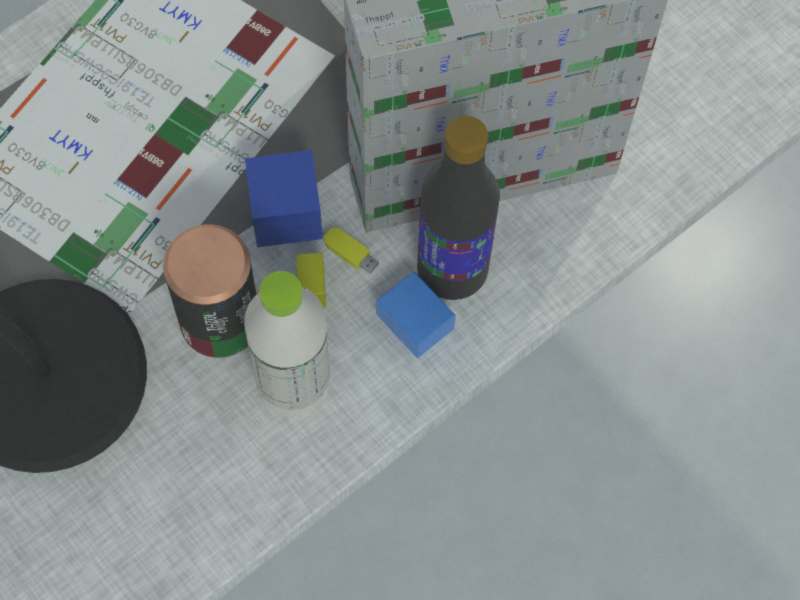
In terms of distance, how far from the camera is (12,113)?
141.9 cm

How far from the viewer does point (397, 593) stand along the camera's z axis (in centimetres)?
189.1

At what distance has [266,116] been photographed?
142.2 cm

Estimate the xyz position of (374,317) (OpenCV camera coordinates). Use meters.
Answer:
(-0.021, 0.014, 1.351)

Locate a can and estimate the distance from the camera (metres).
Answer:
(210, 288), 1.227 metres

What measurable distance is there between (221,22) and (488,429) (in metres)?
0.70

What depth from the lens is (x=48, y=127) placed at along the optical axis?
141.5cm

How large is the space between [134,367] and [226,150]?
0.22 metres

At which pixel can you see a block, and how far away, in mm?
(415,314), 1319 mm

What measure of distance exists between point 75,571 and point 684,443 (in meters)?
0.92

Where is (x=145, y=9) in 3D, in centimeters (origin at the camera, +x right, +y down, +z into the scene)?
(-22.7, -25.9, 146.2)

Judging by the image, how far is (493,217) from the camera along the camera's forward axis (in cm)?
124.5

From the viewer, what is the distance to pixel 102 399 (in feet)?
4.27

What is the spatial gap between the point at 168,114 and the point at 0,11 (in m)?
0.87

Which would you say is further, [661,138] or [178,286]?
[661,138]

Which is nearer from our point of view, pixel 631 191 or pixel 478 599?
pixel 631 191

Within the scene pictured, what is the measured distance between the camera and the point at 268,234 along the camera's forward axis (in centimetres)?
135.3

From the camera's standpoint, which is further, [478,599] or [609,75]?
[478,599]

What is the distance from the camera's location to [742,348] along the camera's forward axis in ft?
6.61
